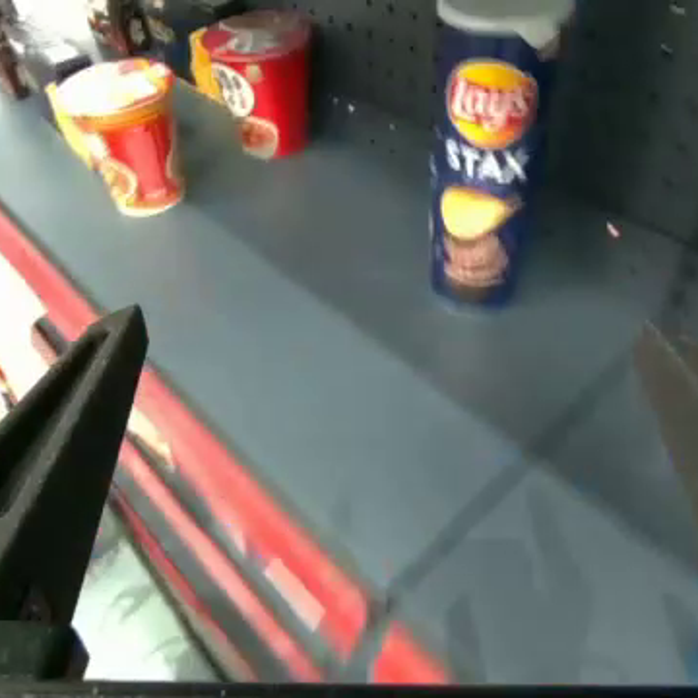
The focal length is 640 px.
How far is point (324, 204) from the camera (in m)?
0.538
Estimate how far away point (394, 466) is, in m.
0.373
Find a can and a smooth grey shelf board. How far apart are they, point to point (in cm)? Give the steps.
Can: at (499, 37), depth ≈ 31.7 cm
Smooth grey shelf board: at (392, 400), depth ≈ 40.4 cm
Difference across the image ≈ 19.4 cm
Depth difference = 40.4 − 31.7 = 8.7 cm
Total distance = √(difference across the image² + depth difference²) = √(19.4² + 8.7²) = 21.3 cm
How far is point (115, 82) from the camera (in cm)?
50.5
